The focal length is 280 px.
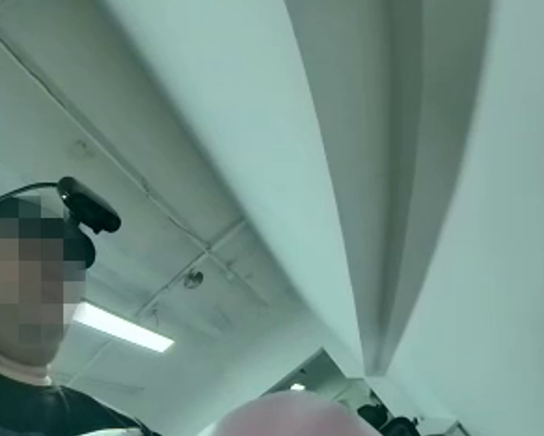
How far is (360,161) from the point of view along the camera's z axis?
0.508 metres

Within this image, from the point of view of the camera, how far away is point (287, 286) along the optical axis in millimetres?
3643

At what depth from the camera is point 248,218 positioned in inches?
89.47

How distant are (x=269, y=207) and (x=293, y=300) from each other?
104.18 inches

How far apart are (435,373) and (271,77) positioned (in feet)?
4.471

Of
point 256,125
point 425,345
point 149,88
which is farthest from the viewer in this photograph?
point 149,88

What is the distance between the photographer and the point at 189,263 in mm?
2752

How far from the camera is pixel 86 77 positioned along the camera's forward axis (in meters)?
1.392

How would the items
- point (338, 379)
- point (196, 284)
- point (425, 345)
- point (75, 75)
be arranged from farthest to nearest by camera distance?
1. point (338, 379)
2. point (196, 284)
3. point (75, 75)
4. point (425, 345)

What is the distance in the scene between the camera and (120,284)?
2.432 metres

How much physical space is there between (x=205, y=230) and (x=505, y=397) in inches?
90.10

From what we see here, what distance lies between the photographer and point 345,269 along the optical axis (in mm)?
755

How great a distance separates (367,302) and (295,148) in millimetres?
740

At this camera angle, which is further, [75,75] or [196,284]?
[196,284]

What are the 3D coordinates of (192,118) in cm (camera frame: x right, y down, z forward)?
(-35.8, -46.6, 131.8)

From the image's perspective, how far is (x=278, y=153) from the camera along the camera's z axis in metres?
0.647

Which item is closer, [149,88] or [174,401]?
[149,88]

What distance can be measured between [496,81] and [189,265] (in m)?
2.514

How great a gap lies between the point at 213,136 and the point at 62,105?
899mm

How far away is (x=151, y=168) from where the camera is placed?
1.892 m

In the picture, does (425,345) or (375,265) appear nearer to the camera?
(375,265)

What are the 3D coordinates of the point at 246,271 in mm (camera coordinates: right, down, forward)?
(-270, 554, 2978)

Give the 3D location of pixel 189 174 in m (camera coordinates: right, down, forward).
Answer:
(-0.594, -0.329, 2.079)
